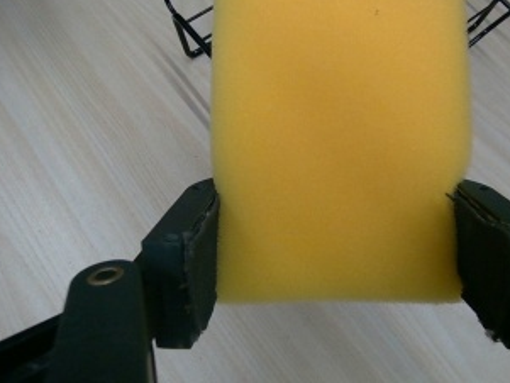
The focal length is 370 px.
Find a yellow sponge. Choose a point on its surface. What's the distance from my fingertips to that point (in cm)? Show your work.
Where the fingertips would meet: at (333, 200), depth ≈ 11.2 cm
Yellow sponge: at (341, 83), depth ≈ 9.4 cm
Ahead = object depth - fingertip depth = 9.4 - 11.2 = -1.8 cm
Right of the fingertips ≈ 0.1 cm
Down from the fingertips ≈ -3.1 cm
Total distance = √(ahead² + right² + down²) = √((-1.8)² + 0.1² + (-3.1)²) = 3.6 cm
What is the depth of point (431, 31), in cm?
9.5
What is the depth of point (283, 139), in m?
0.09
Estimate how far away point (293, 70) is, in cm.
9.4
